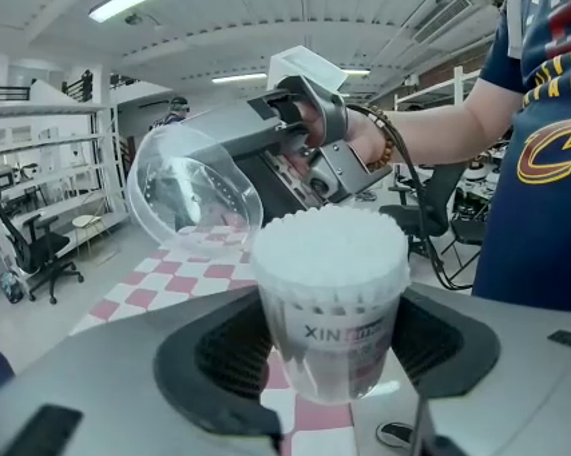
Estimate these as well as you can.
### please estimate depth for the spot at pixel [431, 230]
Roughly 140 centimetres from the viewpoint.

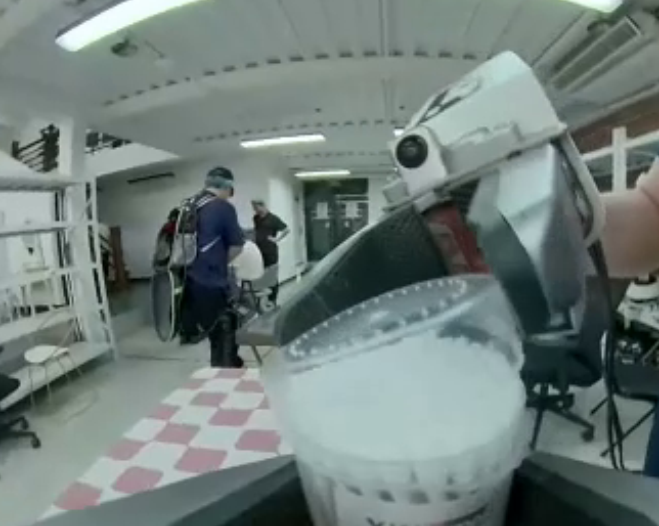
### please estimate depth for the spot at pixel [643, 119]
Roughly 214 centimetres from the viewpoint.

